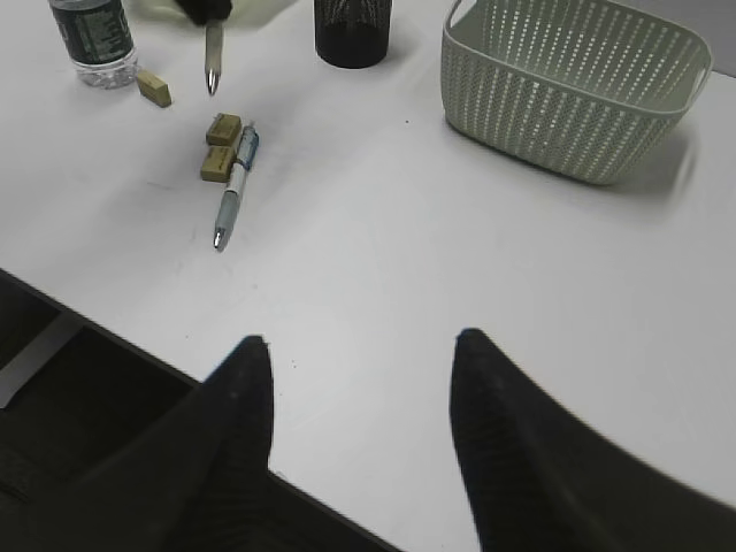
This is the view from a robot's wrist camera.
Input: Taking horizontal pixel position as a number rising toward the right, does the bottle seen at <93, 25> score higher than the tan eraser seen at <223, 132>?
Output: no
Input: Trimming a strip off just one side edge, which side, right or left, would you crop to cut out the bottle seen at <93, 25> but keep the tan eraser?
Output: left
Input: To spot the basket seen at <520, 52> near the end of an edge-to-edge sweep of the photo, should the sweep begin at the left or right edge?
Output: left
